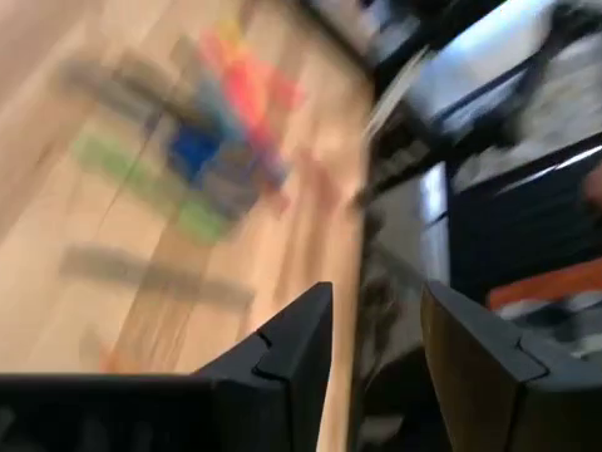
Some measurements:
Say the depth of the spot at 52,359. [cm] 27
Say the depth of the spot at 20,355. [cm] 26
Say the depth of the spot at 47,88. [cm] 33
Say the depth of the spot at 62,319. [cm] 28
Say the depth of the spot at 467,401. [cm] 7
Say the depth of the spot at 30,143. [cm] 31
